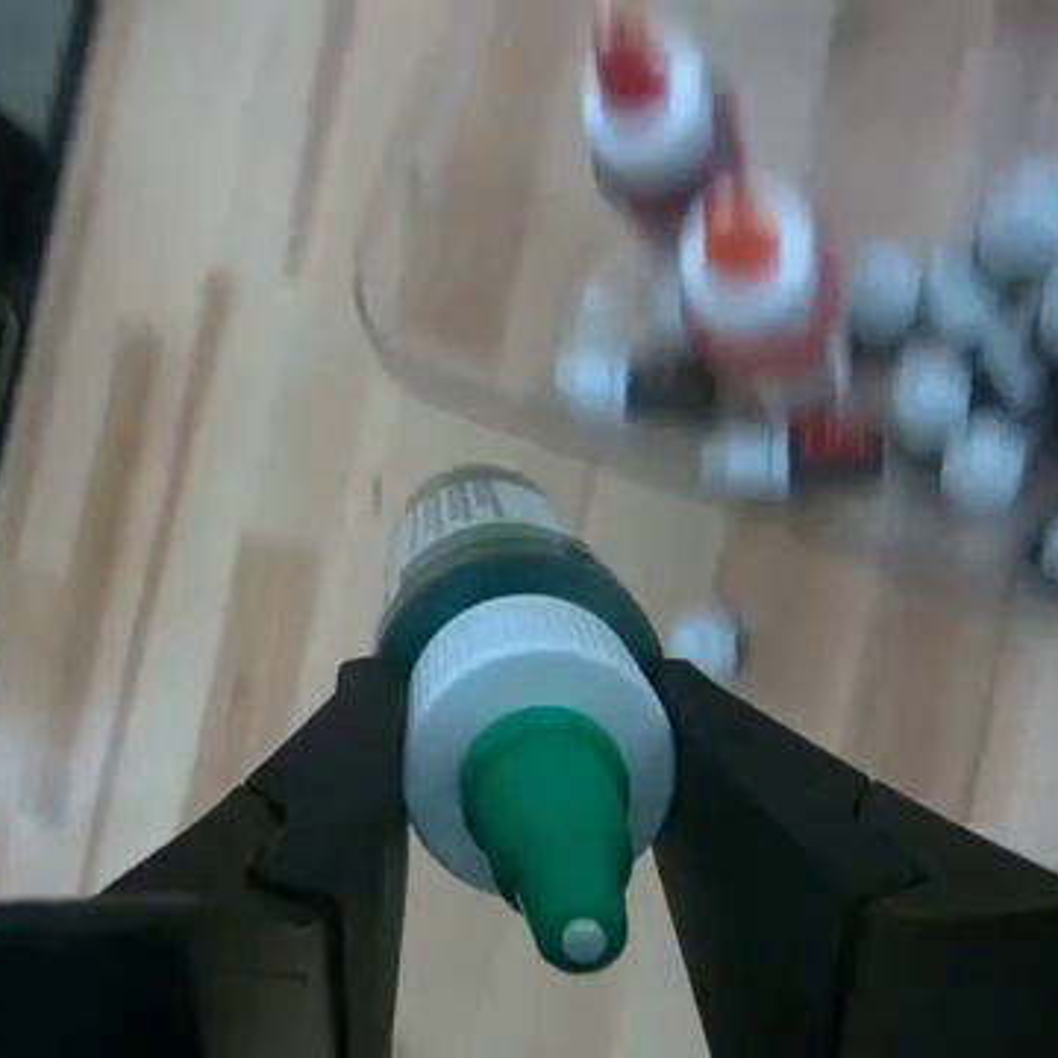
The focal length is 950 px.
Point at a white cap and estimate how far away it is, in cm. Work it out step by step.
Position in the image: (988, 456)
Edge pixels: (963, 510), (1008, 421)
Span in pixels = sqrt((1008 - 963)^2 + (510 - 421)^2) = 100 px
Actual span ≈ 2.3 cm
Distance from the camera = focal length * actual span / span in pixels = 950 * 2.3 / 100 = 21.9 cm
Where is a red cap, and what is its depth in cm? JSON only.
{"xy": [627, 60], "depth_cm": 19.7}
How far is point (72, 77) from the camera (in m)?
0.442
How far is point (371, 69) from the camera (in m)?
0.364
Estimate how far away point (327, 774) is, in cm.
7.7
